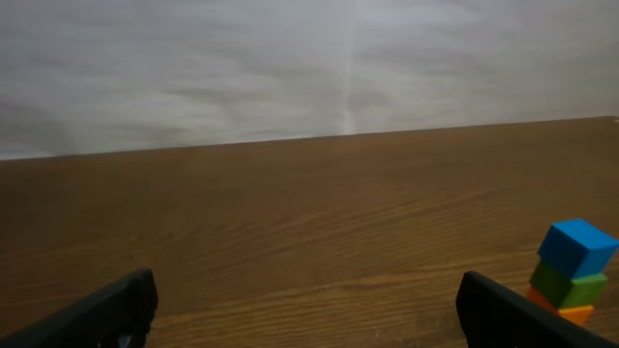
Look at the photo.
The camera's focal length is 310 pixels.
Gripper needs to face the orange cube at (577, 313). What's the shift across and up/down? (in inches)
right: 7.5 / down: 4.5
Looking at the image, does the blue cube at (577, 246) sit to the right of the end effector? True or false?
true
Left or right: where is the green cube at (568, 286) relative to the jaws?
right
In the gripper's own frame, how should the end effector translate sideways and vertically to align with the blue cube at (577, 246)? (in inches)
right: 6.9 / down: 2.3
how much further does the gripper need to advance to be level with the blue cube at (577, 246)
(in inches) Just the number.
4.1
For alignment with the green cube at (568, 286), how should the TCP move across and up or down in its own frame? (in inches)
right: 7.0 / down: 3.6
